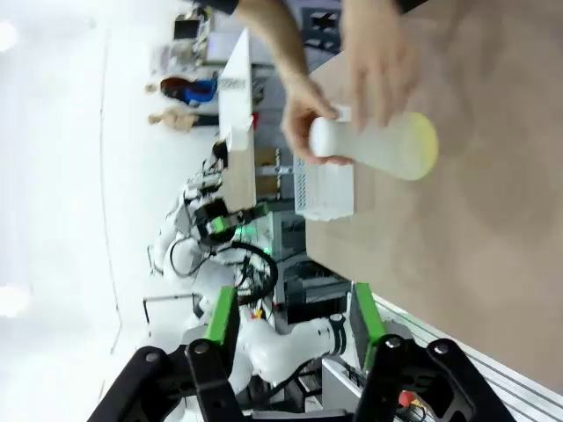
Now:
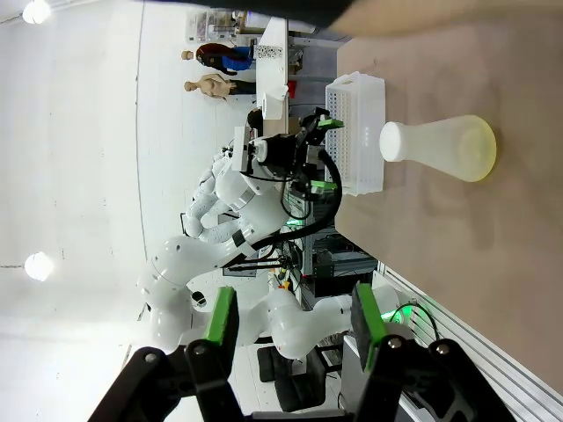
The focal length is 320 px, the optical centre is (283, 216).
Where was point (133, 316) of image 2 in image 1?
[105, 351]
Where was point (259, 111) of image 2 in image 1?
[222, 143]
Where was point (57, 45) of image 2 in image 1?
[23, 76]
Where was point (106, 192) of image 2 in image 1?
[72, 227]
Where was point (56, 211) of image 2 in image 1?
[23, 247]
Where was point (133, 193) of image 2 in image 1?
[99, 228]
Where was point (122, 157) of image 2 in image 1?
[87, 192]
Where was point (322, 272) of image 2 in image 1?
[294, 300]
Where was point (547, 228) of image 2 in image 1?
[516, 233]
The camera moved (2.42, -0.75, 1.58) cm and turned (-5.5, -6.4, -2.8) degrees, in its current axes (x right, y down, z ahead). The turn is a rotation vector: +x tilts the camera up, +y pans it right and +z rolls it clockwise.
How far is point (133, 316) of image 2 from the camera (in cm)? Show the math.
Match in image 1: (105, 351)
Lens distortion: too large to triangulate
Depth ≈ 370.9 cm
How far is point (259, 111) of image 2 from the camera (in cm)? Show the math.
Match in image 1: (222, 143)
Lens distortion: small
With the camera's turn undone = (222, 143) rotated by (5.5, 6.4, 2.8) degrees = (262, 109)
Disparity in x = 262 - 259 = 3 px, too small to triangulate
Depth ≈ 228.1 cm
